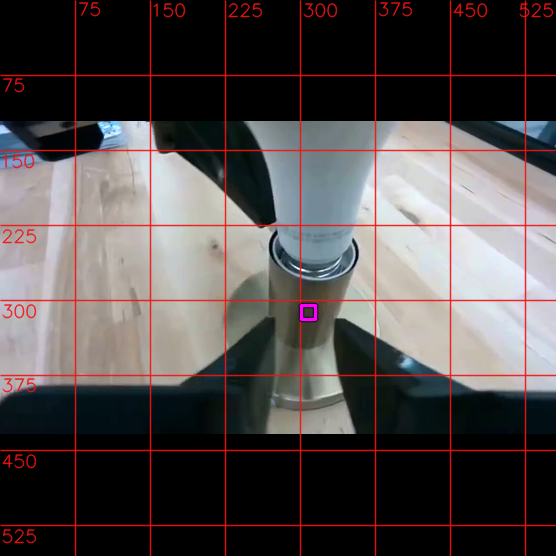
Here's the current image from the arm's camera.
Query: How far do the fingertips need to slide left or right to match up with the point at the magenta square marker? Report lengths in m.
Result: right 0.004m
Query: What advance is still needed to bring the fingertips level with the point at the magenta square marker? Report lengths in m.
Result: 0.025m
